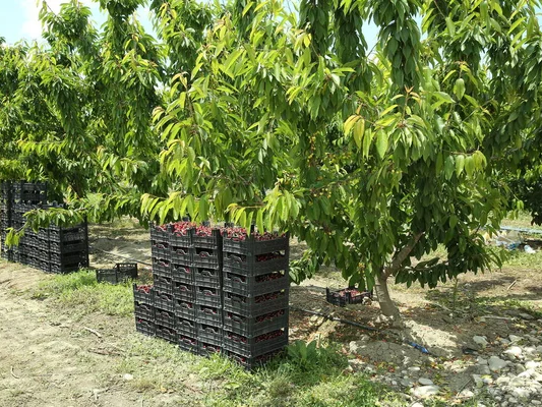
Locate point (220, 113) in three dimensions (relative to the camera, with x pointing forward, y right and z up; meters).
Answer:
(3.89, -0.39, 0.70)

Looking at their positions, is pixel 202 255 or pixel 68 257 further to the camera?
pixel 68 257

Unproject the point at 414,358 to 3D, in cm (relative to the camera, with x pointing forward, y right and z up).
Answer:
(484, 138, -149)

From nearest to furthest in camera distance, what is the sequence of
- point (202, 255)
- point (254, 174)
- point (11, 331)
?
point (254, 174)
point (202, 255)
point (11, 331)

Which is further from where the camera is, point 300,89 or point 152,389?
point 152,389

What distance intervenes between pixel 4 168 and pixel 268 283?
9.53 metres

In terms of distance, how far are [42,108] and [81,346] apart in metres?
6.15

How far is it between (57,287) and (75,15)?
13.6 ft

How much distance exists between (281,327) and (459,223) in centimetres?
198

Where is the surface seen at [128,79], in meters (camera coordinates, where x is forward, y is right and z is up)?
(6.31, -1.79, 1.55)

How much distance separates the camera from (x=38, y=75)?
907cm

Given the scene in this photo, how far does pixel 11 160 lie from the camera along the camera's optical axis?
11923 mm

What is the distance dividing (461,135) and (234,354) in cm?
275

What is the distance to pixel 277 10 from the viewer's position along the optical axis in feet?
11.9

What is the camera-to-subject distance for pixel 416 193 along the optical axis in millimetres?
4705

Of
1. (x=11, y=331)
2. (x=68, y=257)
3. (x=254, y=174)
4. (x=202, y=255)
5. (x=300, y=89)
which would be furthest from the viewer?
(x=68, y=257)

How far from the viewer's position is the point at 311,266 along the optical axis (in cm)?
547

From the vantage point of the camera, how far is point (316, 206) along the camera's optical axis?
12.5ft

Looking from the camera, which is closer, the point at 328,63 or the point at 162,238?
the point at 328,63

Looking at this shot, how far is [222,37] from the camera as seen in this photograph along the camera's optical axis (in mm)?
3826

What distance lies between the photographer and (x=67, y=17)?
7485 millimetres

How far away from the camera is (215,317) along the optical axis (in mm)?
4785

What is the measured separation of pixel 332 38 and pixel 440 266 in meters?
2.75
